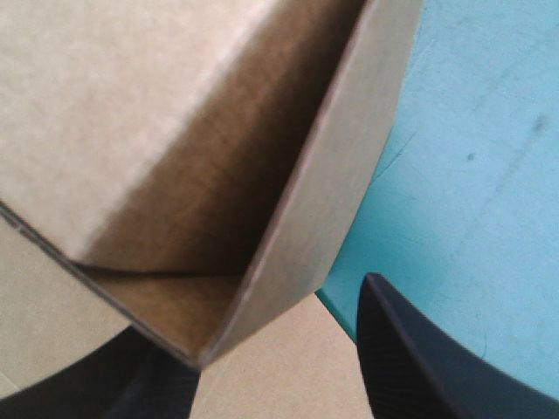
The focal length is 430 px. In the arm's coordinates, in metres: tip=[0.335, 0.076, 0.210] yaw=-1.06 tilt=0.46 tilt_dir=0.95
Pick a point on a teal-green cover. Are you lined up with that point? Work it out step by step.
Teal-green cover: at (472, 130)
Going straight down, the gripper lands at: (326, 257)
Offset right in the image ~ 0.078 m
Offset up in the image ~ 0.073 m
Image right, in the arm's axes = (cos(yaw), sin(yaw)) = (cos(-1.06), sin(-1.06)) = (0.489, -0.872)
Image up, in the arm's axes = (-sin(yaw), cos(yaw)) = (0.872, 0.489)
Move = offset right * image right + offset up * image up = 0.078 * (0.489, -0.872) + 0.073 * (0.872, 0.489) = (0.102, -0.032) m
Target = tip + move = (0.335, 0.076) + (0.102, -0.032) = (0.437, 0.044) m
Distance to move = sqrt(0.102**2 + (-0.032)**2) = 0.107 m
Lined up (within 0.02 m)? 0.107 >= 0.02, so no
